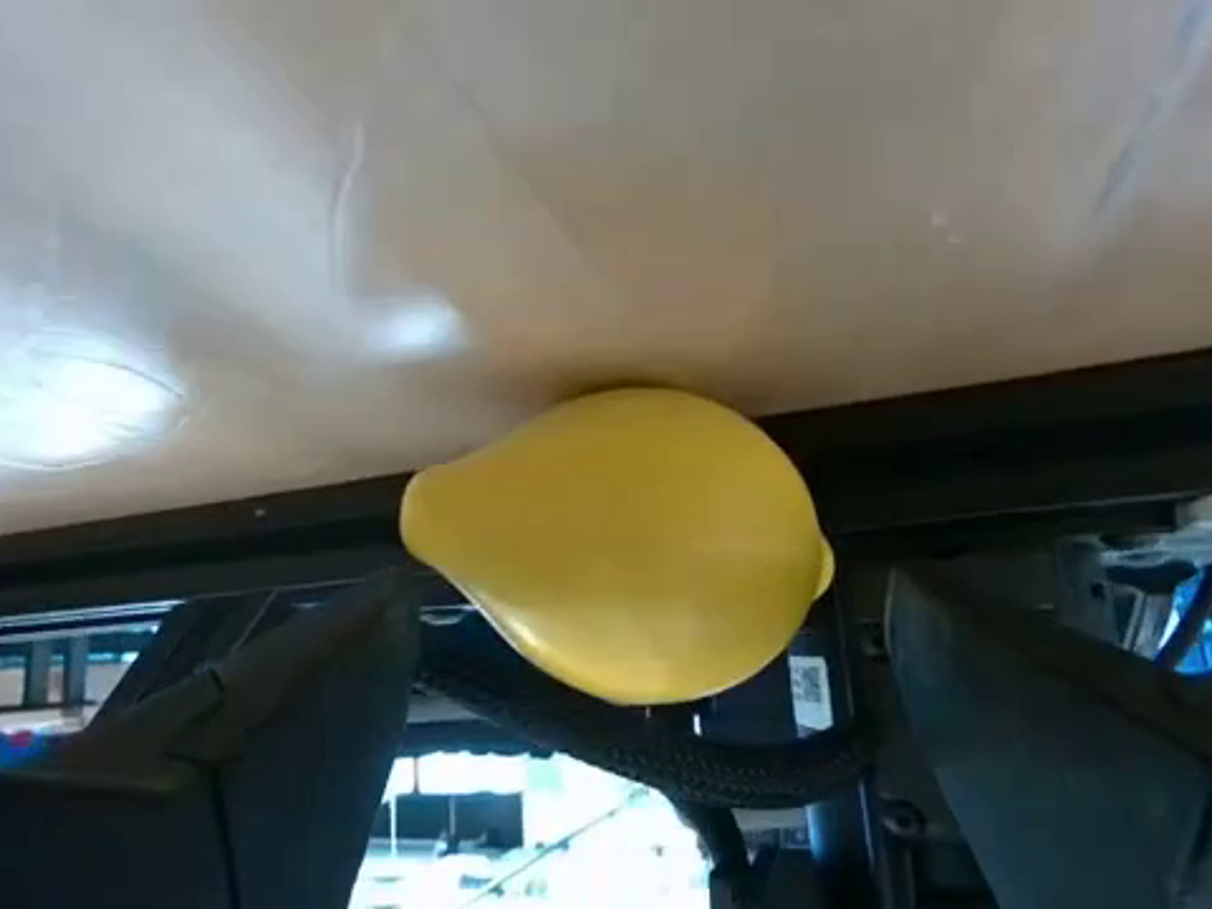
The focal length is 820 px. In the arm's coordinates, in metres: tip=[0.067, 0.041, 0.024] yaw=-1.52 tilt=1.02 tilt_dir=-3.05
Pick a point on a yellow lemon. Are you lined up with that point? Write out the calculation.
Yellow lemon: at (622, 528)
Spot straight below the gripper: (651, 595)
Offset right in the image ≈ -0.003 m
Offset up in the image ≈ 0.005 m
Image right, in the arm's axes = (cos(yaw), sin(yaw)) = (cos(-1.52), sin(-1.52)) = (0.051, -0.999)
Image up, in the arm's axes = (-sin(yaw), cos(yaw)) = (0.999, 0.051)
Move = offset right × image right + offset up × image up = -0.003 × (0.051, -0.999) + 0.005 × (0.999, 0.051) = (0.005, 0.003) m
New position = tip + move = (0.067, 0.041) + (0.005, 0.003) = (0.072, 0.044) m
Length of the move = √(0.005² + 0.003²) = 0.006 m
Lined up (within 0.02 m)? 0.006 < 0.02, so yes
